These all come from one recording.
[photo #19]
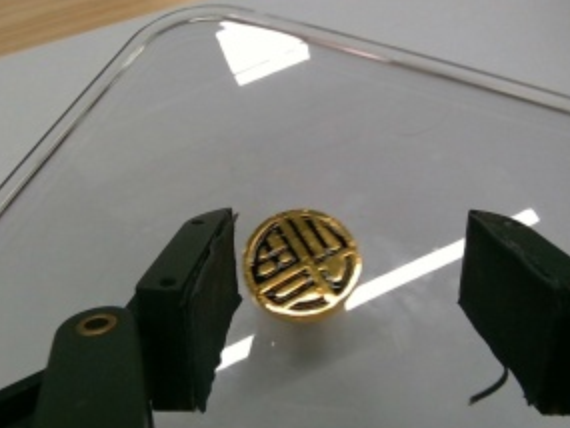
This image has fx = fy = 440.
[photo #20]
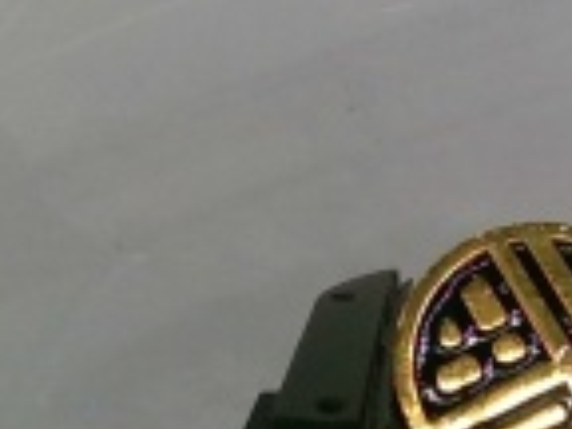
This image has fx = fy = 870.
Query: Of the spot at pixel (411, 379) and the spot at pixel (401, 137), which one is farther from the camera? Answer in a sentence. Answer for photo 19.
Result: It's the spot at pixel (401, 137).
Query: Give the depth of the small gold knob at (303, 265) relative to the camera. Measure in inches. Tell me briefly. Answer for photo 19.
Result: Estimated at 4.9 inches.
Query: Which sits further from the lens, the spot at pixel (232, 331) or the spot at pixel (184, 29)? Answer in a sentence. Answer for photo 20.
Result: The spot at pixel (184, 29) lies farther out.
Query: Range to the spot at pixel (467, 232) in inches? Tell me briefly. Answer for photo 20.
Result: Approximately 5.4 inches.
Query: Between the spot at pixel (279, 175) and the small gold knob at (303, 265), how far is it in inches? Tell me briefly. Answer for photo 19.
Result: Somewhere around 2.5 inches.
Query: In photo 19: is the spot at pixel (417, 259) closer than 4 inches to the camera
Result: No
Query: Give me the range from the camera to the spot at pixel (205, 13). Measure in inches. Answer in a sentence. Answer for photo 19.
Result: Its depth is about 9.0 inches.
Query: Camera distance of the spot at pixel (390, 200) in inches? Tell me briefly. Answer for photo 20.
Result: Somewhere near 5.6 inches.
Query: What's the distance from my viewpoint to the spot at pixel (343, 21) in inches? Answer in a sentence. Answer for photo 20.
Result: That's 6.4 inches.
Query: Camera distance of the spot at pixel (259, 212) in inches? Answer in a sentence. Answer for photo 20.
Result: The depth is 5.7 inches.
